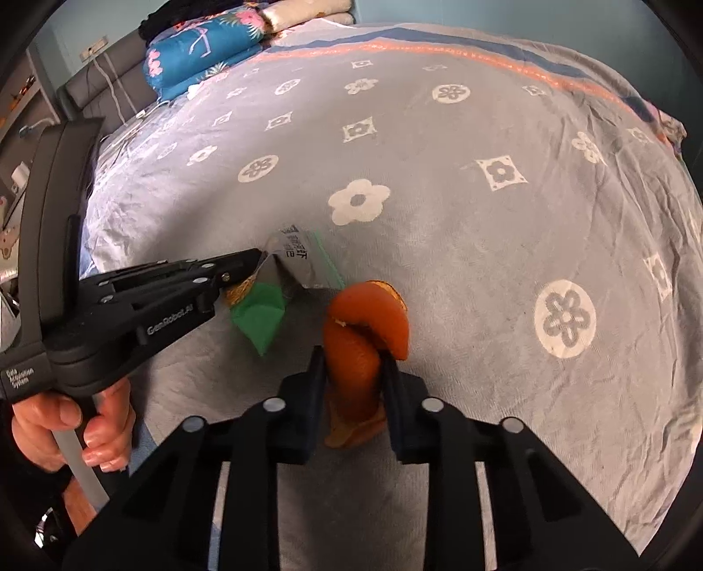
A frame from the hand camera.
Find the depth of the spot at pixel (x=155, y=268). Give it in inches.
~5.5 inches.
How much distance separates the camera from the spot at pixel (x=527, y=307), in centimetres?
~12.6 centimetres.
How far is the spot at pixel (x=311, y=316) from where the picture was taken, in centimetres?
~14.9 centimetres.
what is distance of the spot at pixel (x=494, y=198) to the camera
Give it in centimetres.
~16.5 centimetres.
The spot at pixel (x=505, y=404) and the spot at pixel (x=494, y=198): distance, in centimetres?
~13.6 centimetres.
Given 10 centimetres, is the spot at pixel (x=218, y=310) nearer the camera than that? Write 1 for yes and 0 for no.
0
